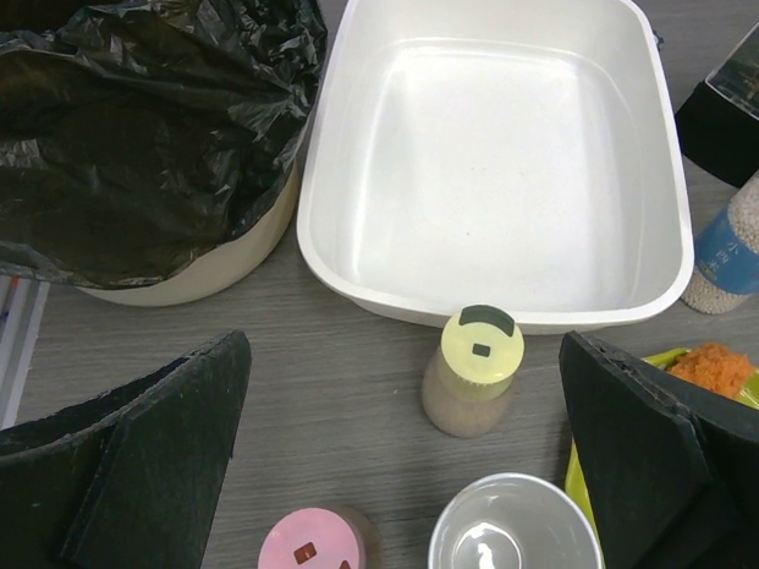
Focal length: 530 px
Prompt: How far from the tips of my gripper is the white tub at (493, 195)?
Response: approx. 34.1 cm

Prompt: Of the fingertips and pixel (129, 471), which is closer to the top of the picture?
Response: the fingertips

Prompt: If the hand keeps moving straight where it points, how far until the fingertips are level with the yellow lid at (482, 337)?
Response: approx. 8.2 cm

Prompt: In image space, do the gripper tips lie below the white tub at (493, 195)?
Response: yes

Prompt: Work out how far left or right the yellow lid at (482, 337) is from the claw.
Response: right by 3.7 cm

